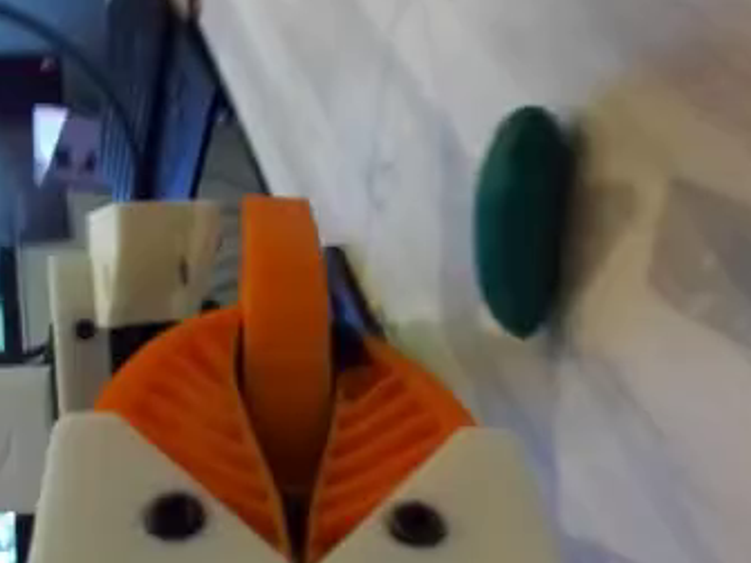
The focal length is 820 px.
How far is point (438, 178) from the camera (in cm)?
41.6
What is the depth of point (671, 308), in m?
0.272
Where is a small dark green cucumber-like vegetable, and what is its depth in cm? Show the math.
Pixel: (523, 220)
Edge pixels: (512, 334), (531, 106)
Apparent size = √((531 - 512)² + (334 - 106)²) = 229 px
Real size ≈ 8.9 cm
Depth = focal length × real size / apparent size = 820 × 8.9 / 229 = 31.9 cm
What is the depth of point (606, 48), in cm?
29.0
